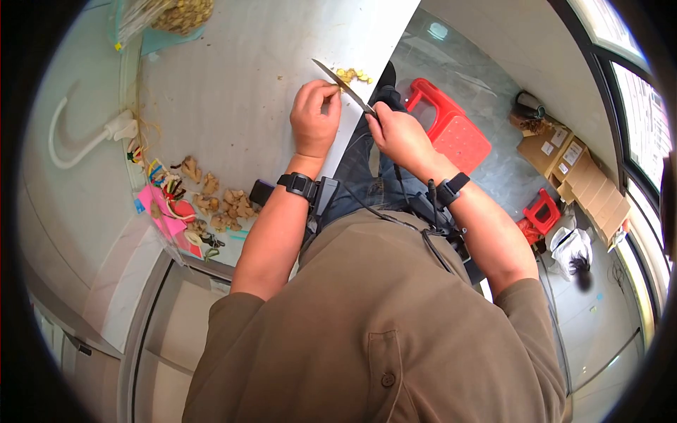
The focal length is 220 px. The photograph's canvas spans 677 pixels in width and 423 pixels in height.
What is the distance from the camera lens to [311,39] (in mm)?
301

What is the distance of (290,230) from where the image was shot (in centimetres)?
34.8

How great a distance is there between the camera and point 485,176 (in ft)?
4.849

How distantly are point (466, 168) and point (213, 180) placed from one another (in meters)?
0.992

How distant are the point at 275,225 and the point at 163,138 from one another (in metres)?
0.436

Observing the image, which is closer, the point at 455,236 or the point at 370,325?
the point at 370,325

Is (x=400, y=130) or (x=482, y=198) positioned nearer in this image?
(x=482, y=198)

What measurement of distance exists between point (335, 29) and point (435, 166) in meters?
0.303

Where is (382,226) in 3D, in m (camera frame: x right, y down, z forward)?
(0.048, 0.026, 0.301)

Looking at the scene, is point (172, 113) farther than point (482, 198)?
Yes

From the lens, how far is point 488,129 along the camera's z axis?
1.226 metres

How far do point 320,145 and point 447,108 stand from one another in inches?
28.23

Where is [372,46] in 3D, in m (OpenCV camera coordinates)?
(0.044, -0.290, 0.309)

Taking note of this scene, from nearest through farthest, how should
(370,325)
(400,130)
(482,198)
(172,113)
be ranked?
1. (370,325)
2. (482,198)
3. (400,130)
4. (172,113)

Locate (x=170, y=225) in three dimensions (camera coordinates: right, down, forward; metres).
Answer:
(-0.609, 0.062, 0.555)

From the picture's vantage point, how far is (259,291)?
0.285m

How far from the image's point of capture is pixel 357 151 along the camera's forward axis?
0.669 m

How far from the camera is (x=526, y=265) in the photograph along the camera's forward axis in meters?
0.230

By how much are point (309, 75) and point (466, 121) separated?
0.690m

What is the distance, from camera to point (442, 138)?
0.803 meters

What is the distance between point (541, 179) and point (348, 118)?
2.370 metres

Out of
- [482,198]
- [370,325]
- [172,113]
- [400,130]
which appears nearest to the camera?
[370,325]

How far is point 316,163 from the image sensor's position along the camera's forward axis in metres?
0.380
